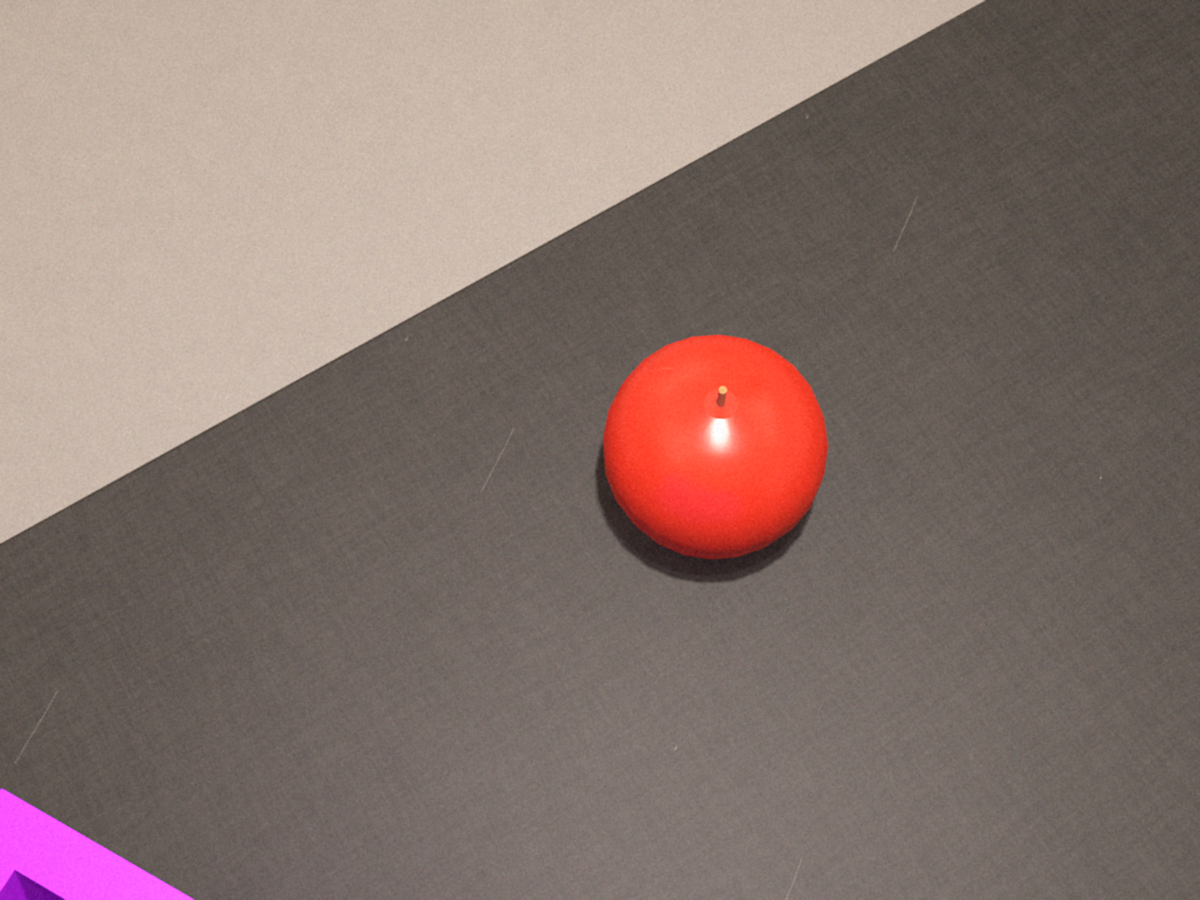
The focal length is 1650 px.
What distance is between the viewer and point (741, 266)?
23.85 inches

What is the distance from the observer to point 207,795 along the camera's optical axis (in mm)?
532

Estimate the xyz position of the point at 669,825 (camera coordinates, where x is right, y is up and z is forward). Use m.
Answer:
(0.022, -0.120, 0.527)

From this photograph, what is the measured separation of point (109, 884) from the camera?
355 millimetres

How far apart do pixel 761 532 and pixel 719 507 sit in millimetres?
20

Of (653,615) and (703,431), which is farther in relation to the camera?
(653,615)

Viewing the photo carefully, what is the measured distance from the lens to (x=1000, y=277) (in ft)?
1.979

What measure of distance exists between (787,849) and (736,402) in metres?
0.143

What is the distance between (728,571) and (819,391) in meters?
0.075

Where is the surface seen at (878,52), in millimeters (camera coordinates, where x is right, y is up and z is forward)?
(243, 347, 1444)

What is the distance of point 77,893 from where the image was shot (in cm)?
35.4

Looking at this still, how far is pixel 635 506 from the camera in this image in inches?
20.65

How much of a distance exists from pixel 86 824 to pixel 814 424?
26.5 centimetres

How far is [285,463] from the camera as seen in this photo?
0.577 m

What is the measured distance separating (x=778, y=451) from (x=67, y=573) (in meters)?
0.245

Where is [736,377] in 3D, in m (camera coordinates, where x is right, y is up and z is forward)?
(0.043, 0.023, 0.515)

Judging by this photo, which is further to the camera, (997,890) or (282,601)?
(282,601)

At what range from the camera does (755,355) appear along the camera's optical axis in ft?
1.717

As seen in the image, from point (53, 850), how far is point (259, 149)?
1120 millimetres

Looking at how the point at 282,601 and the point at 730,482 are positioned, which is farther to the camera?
the point at 282,601

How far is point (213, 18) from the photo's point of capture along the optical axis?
1.464 metres
